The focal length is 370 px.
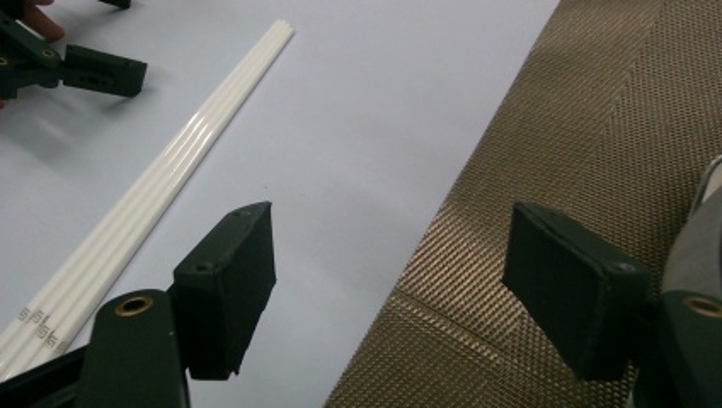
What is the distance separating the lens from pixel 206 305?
0.226 ft

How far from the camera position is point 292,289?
16.8 centimetres

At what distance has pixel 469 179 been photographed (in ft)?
0.581

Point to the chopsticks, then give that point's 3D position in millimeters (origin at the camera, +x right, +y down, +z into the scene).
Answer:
(171, 196), at (-100, -4, 196)

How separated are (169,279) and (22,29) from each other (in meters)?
0.153

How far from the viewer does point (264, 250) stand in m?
0.094

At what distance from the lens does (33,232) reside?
0.661 ft

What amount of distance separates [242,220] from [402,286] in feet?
0.297

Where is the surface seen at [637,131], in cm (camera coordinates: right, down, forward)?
(13.2, -3.4, 17.4)

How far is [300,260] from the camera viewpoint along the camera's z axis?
17.3cm

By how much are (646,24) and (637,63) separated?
2.9 cm

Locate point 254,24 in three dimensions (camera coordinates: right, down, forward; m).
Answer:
(-0.071, -0.121, 0.248)

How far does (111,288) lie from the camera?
181mm

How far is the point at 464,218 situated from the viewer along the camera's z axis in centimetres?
16.9

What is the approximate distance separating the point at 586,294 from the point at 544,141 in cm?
12.9

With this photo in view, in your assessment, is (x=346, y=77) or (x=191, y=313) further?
(x=346, y=77)

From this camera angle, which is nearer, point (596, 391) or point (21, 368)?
point (596, 391)

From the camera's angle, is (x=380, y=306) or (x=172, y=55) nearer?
(x=380, y=306)
